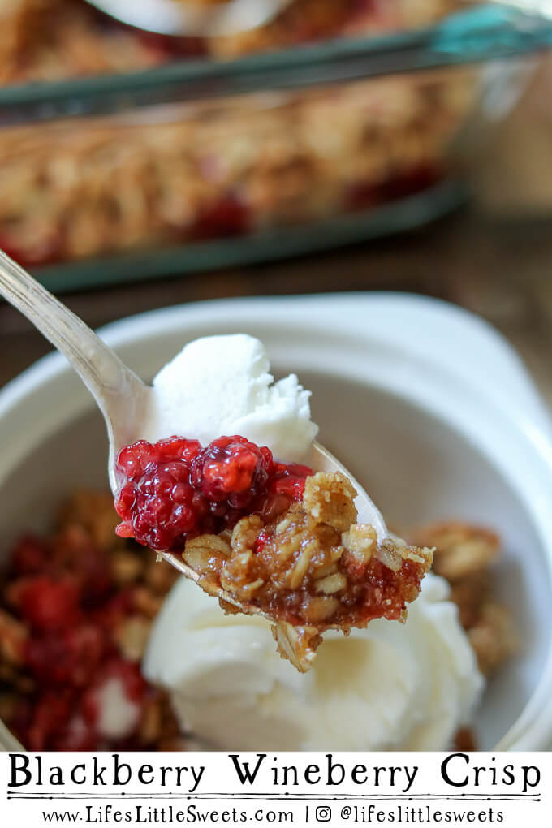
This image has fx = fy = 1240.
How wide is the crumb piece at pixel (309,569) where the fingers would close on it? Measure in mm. 38 millimetres
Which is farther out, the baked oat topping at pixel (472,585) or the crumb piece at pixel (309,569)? the baked oat topping
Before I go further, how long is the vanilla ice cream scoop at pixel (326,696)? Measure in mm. 67 millimetres
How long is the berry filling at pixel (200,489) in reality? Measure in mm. 32 millimetres
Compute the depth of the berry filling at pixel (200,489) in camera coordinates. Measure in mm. 202 millimetres
